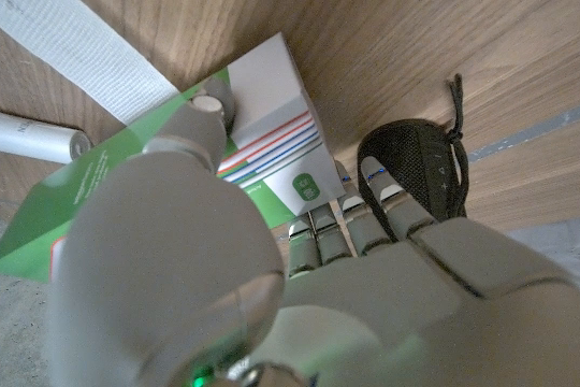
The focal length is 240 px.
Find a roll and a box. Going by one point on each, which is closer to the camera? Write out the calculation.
Roll: pixel (25, 133), depth ≈ 20.4 cm
Box: pixel (278, 162), depth ≈ 11.6 cm
Comparison: 11.6 < 20.4
Answer: box
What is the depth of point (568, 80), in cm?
15.5
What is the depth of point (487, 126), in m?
0.194
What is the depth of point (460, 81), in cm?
15.7
